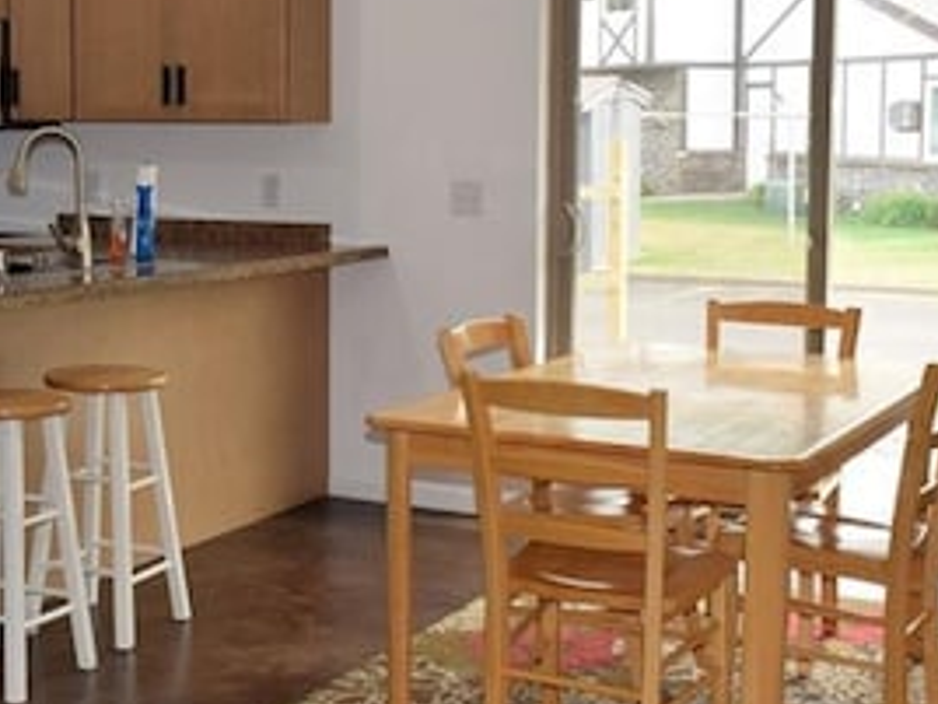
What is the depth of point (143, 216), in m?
5.64
